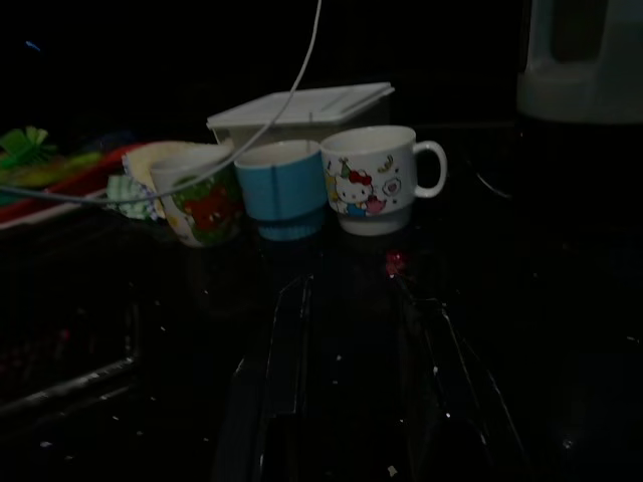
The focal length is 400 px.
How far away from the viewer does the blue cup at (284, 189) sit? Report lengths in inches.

I'd estimate 14.3 in.

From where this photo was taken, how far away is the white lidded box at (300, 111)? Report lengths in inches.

Roughly 16.5 in from the viewpoint.

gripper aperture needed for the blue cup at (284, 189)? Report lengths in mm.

That'd be about 78 mm.

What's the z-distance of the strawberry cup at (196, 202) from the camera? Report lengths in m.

It's about 0.383 m away.

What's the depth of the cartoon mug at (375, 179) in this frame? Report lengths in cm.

33.6 cm from the camera.

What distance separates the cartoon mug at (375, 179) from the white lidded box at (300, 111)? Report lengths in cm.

My estimate is 13.6 cm.

